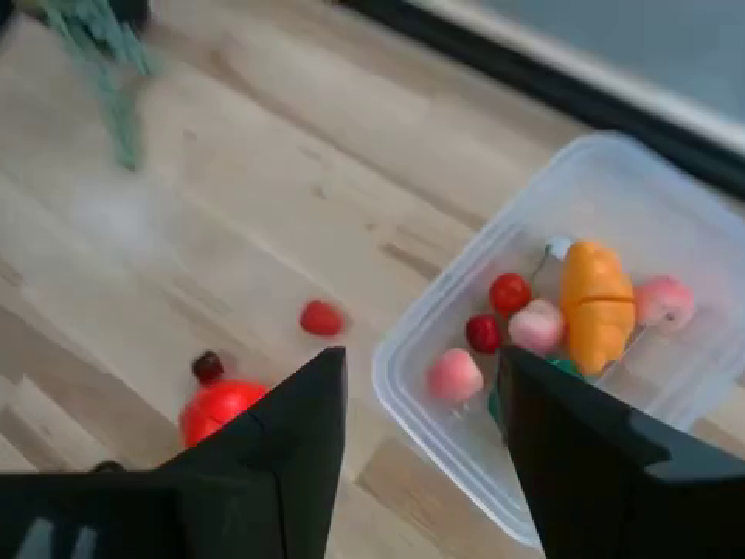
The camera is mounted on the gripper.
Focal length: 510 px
Please check if the red tomato at x=511, y=294's width goes beyond 0.01 meters.
[1] Yes
[2] No
Answer: 1
Estimate the camera's range to the red tomato at x=511, y=294.
[1] 0.297 meters
[2] 0.549 meters
[3] 1.014 meters
Answer: 1
